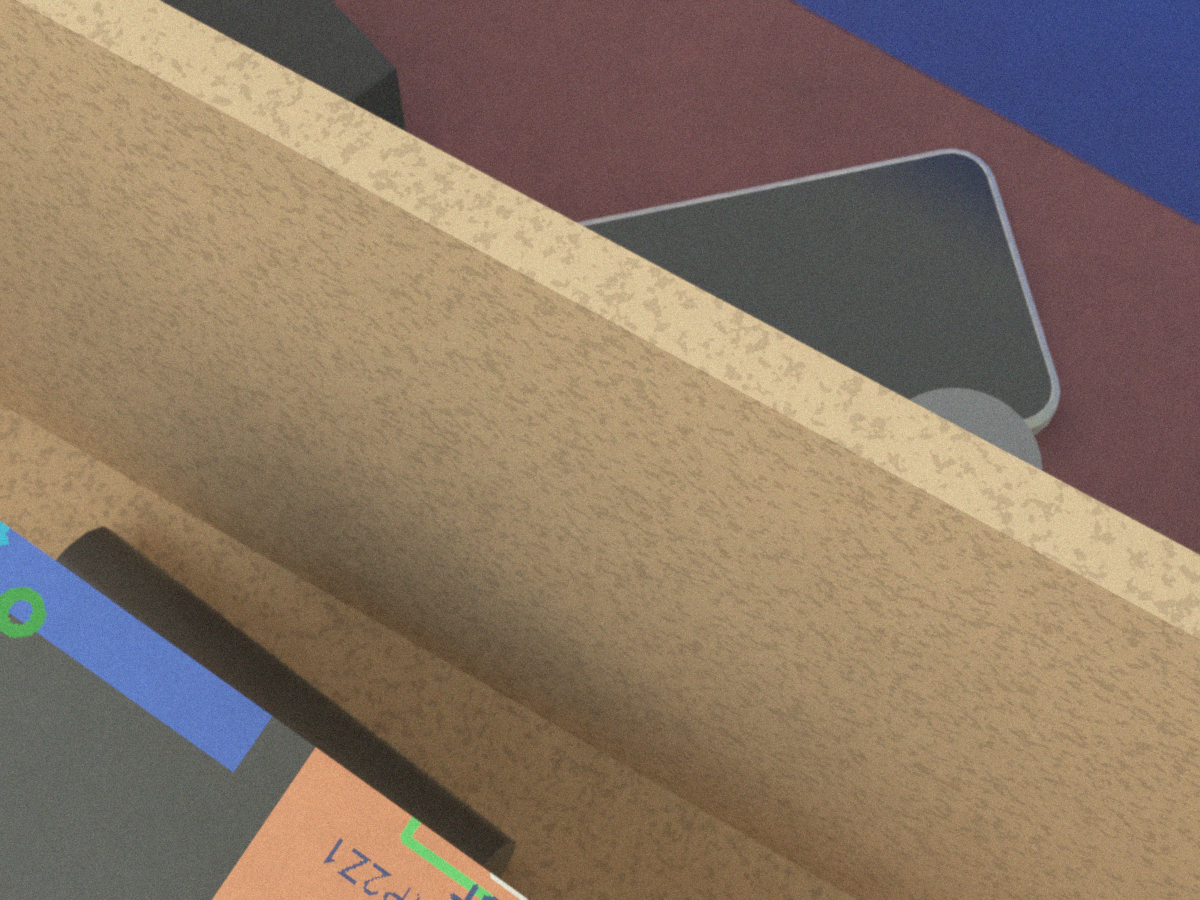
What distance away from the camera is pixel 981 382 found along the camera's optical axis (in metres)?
0.581

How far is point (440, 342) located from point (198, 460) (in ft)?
0.490

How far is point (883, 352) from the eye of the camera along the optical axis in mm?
584

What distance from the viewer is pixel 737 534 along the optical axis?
1.306ft

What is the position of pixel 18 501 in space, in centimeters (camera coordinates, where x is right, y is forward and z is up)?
(-12.8, 57.9, -1.1)

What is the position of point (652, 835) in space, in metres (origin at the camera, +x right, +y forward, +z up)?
(0.011, 0.549, -0.080)

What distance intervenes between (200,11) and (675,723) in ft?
0.625

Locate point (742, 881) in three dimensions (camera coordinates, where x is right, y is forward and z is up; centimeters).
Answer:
(2.9, 54.5, -8.9)

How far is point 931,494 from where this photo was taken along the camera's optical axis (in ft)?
1.131

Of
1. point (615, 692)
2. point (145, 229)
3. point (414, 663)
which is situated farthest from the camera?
point (414, 663)

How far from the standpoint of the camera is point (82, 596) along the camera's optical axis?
1.303ft

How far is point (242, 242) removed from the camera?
1.341 ft

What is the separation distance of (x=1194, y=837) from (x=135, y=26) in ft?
0.649

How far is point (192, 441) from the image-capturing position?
0.525m

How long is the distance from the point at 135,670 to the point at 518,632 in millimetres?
127

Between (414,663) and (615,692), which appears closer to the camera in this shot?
(615,692)

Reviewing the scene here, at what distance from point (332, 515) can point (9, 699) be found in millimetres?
131

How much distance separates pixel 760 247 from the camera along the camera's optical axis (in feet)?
1.950

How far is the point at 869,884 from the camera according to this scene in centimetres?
52.8

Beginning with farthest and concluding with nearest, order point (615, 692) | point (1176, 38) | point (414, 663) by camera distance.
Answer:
1. point (1176, 38)
2. point (414, 663)
3. point (615, 692)

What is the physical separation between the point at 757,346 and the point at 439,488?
0.120 meters
